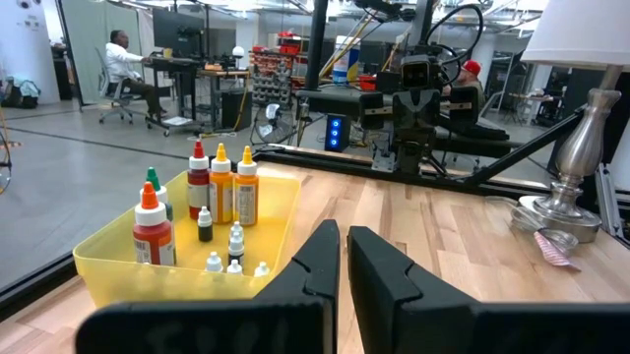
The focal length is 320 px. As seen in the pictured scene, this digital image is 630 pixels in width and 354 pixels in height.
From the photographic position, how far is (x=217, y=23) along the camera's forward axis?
3870 mm

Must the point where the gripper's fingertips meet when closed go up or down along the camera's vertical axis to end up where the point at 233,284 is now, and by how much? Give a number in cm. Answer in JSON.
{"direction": "down", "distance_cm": 7.5}

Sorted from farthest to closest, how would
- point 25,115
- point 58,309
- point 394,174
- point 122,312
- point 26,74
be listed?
point 26,74, point 25,115, point 394,174, point 58,309, point 122,312

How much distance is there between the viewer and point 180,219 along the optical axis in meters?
0.50

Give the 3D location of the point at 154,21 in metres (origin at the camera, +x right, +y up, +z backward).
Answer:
(-1.746, 1.697, -3.365)

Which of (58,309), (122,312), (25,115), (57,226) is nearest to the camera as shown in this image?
(122,312)

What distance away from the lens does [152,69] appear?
12.106 ft

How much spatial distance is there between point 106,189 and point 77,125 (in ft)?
5.80

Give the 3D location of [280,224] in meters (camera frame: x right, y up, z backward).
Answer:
(-0.061, -0.072, -0.517)

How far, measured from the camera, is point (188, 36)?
348.9 cm

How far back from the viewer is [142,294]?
0.967 ft

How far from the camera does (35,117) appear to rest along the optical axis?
3.48 meters

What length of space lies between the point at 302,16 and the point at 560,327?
4.22 metres

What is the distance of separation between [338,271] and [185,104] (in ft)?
14.02

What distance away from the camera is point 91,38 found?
3907mm

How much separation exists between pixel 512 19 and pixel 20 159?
4841mm

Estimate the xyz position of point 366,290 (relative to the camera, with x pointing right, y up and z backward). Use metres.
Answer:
(0.012, -0.028, -0.080)

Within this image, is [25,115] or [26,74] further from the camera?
[26,74]

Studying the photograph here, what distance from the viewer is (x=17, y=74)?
3.79 meters

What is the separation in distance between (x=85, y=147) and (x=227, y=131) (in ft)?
4.28

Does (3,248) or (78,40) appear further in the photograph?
(78,40)

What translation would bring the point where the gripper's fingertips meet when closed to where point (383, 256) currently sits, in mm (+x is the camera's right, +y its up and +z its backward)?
(6, 0, 31)

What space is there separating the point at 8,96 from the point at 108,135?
1849 mm

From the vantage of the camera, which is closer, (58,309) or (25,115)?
(58,309)

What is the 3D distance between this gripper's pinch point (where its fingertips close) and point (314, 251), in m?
0.03

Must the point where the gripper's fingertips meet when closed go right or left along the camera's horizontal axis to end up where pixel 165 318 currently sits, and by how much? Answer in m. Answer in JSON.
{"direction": "left", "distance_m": 0.027}

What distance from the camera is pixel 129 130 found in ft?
10.82
